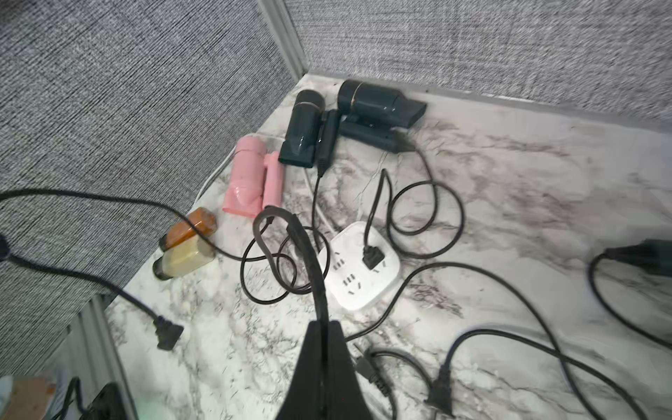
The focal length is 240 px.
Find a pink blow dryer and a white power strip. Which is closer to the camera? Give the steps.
Pink blow dryer: pixel (253, 193), depth ≈ 45.5 cm
White power strip: pixel (358, 285), depth ≈ 31.4 cm
Compare the depths: 31.4 < 45.5
Closer: white power strip
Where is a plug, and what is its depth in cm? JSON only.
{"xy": [169, 331], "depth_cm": 41.5}
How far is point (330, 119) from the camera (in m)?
0.487
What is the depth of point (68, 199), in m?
0.452
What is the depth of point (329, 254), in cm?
34.9
